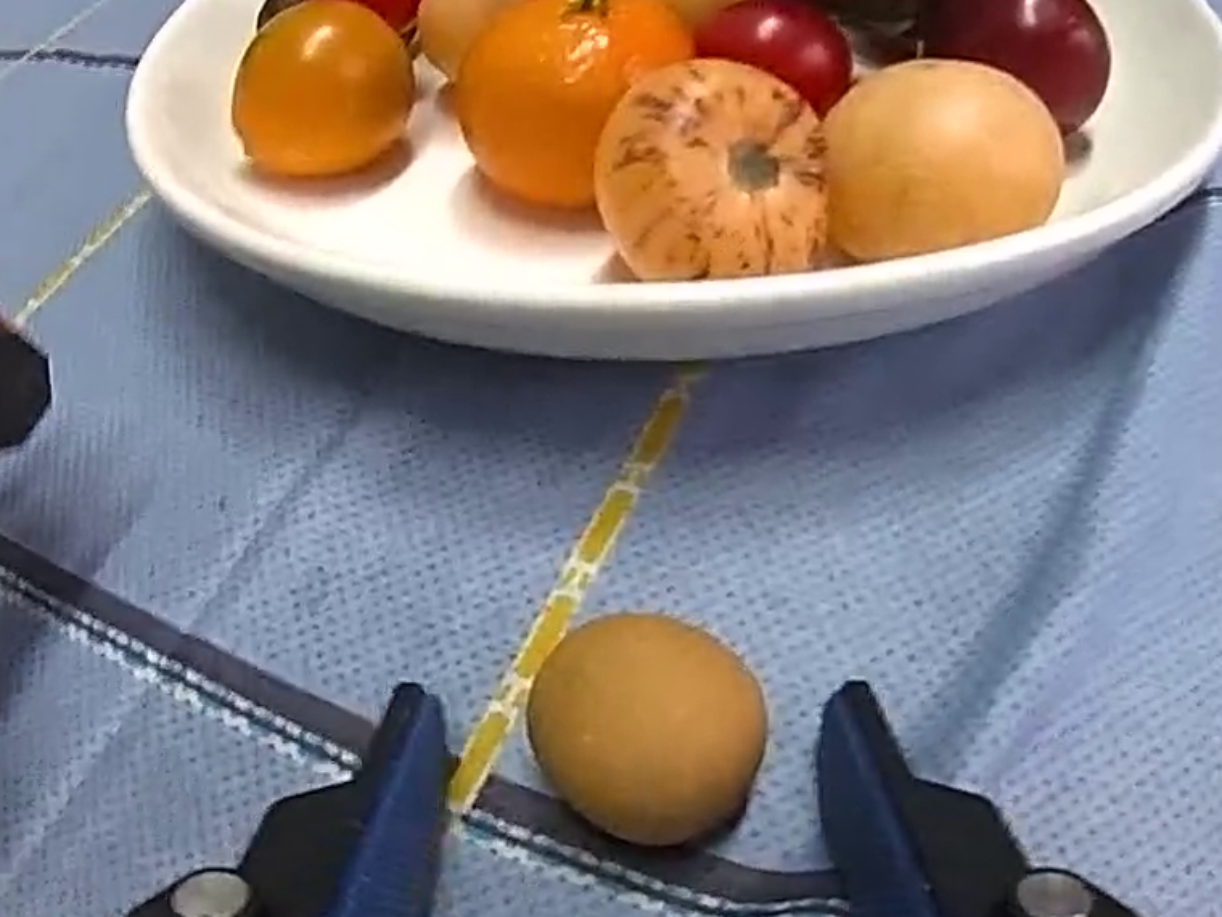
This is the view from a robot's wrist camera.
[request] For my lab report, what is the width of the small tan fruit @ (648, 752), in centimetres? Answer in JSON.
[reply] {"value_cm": 2.9}
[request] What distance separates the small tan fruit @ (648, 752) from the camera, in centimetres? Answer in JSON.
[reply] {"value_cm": 10.8}
